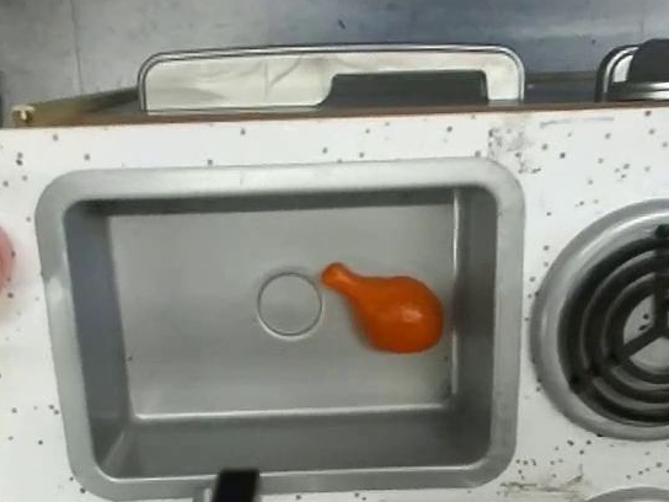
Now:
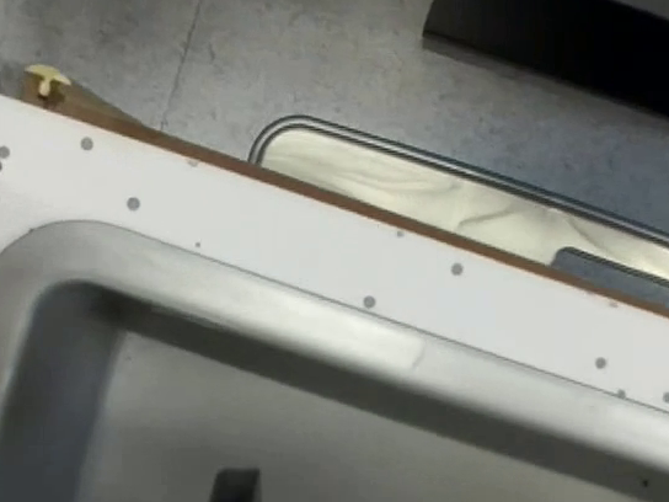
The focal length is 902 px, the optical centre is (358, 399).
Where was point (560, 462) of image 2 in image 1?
[357, 201]
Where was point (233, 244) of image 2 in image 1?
[139, 156]
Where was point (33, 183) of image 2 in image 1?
[38, 165]
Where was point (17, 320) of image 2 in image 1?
[59, 228]
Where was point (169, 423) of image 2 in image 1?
[151, 256]
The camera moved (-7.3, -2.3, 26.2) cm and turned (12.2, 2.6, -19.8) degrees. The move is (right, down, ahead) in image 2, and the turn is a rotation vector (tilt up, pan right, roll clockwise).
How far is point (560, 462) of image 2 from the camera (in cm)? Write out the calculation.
Match in image 1: (357, 201)
Lens distortion: small
Corrected for the turn = (357, 201) rotated by (-12.2, -2.6, 19.8) degrees = (350, 397)
Disparity in x = 350 − 560 = -210 px
Pixels from centre = 350 − 358 = -8 px
Depth = (focal length × move right − pixels from centre × move ahead) ÷ disparity = (902 × (-7.3) − (-8) × 26.2) ÷ (-210) = (-6584.6 − (-209.6)) ÷ (-210) = -6375 ÷ (-210) = 30.4 cm
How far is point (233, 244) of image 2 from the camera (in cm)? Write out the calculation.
Match in image 1: (139, 156)
Lens distortion: small
Corrected for the turn = (139, 156) rotated by (-12.2, -2.6, 19.8) degrees = (166, 285)
Disparity in x = 166 − 233 = -67 px
Pixels from centre = 166 − 358 = -192 px
Depth = (focal length × move right − pixels from centre × move ahead) ÷ disparity = (902 × (-7.3) − (-192) × 26.2) ÷ (-67) = (-6584.6 − (-5030.4)) ÷ (-67) = -1554.2 ÷ (-67) = 23.2 cm
